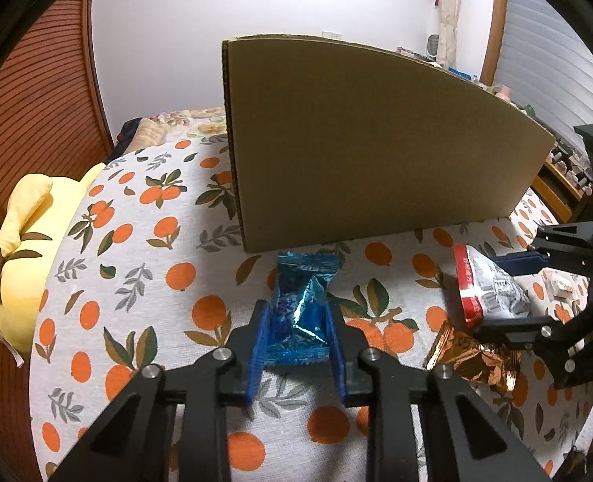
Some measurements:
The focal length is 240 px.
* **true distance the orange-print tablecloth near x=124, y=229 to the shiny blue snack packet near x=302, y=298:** 15.5 centimeters.
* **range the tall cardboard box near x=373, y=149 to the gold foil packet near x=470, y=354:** 12.5 centimeters.
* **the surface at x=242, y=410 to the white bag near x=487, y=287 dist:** 15.4 centimeters.
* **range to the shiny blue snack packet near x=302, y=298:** 11.3 centimeters.
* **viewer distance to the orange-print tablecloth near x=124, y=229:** 16.0 centimeters.
